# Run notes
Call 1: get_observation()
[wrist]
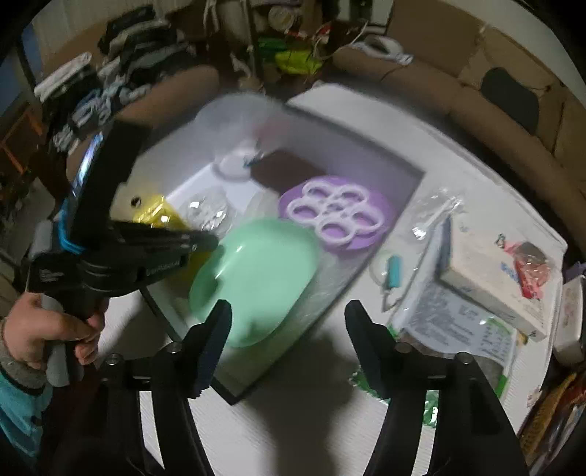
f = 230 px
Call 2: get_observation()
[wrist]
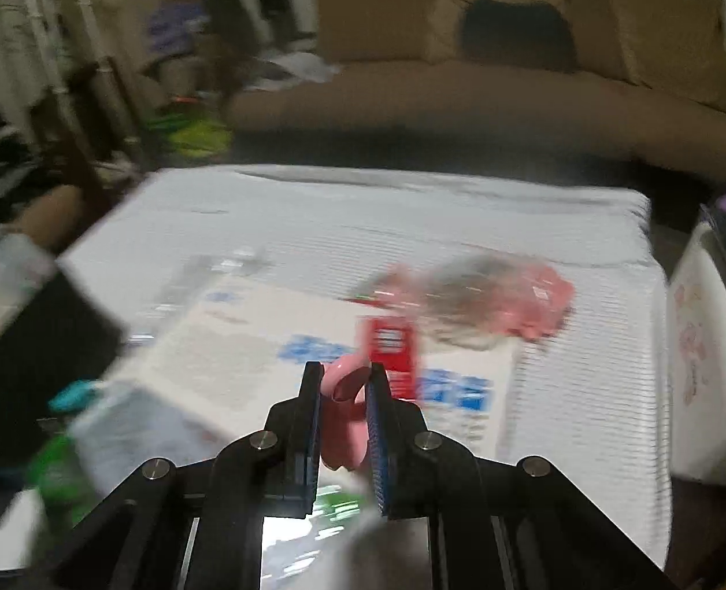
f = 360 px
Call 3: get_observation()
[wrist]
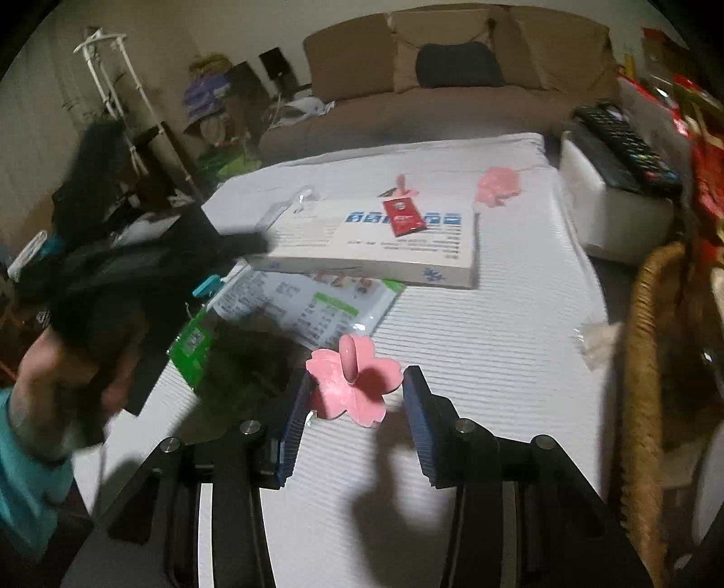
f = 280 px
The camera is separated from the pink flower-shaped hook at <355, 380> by 12.4 centimeters.
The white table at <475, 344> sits 21.1 centimeters from the camera.
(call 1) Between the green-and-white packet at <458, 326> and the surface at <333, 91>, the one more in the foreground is the green-and-white packet at <458, 326>.
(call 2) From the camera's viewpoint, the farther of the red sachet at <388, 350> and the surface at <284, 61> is the surface at <284, 61>.
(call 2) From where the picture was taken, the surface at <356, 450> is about 11.3 centimeters away.
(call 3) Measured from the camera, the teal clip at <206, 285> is 33.1 centimeters away.
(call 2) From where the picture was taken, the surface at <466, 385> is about 20.6 centimeters away.
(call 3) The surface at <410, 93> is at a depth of 95.5 centimeters.
